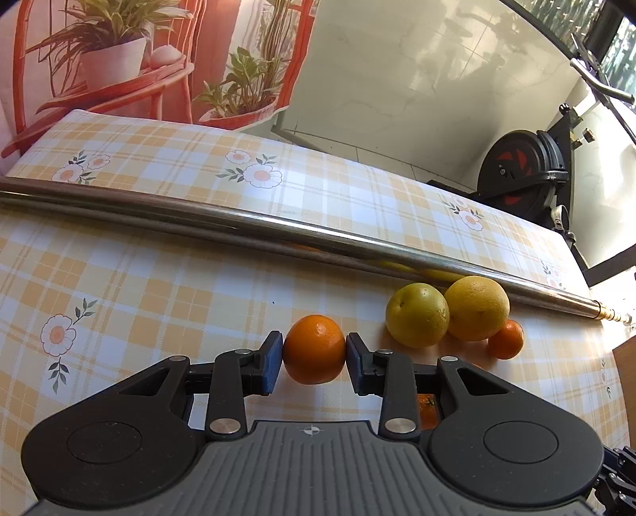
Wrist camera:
closest to cam between the small tangerine near (506, 339) and the spot at pixel (369, 211)?
=> small tangerine near (506, 339)
closest to cam between the spot at pixel (379, 143) and the long steel pole near (278, 230)?
=> long steel pole near (278, 230)
closest to cam between the spot at pixel (432, 237) and the spot at pixel (527, 158)?
=> spot at pixel (432, 237)
closest to cam between the spot at pixel (275, 45) and the spot at pixel (563, 234)?
=> spot at pixel (563, 234)
Taking 2000 millimetres as the threshold, is the spot at pixel (542, 207) beyond it from the camera? Reply YES or NO.
=> NO
